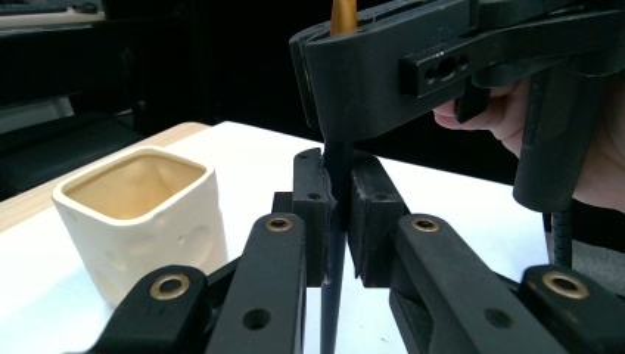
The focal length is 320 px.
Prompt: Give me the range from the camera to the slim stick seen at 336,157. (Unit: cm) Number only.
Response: 9.2

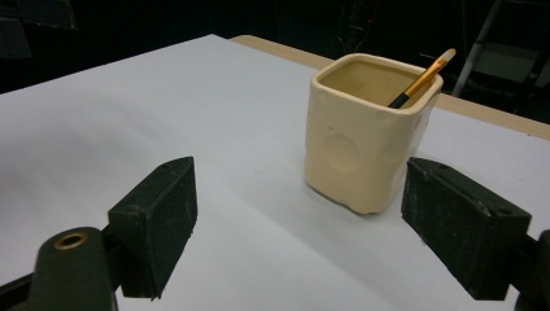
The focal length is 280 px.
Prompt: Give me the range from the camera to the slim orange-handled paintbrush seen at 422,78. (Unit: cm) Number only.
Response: 21.7

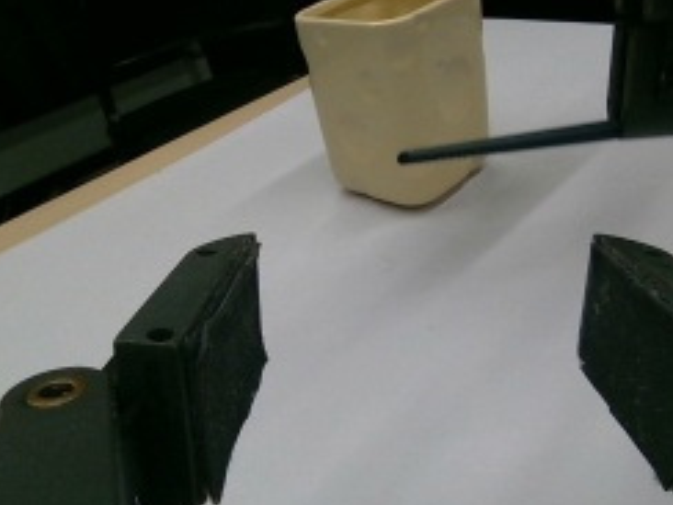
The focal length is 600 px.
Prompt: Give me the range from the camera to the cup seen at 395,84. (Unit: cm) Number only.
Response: 30.5

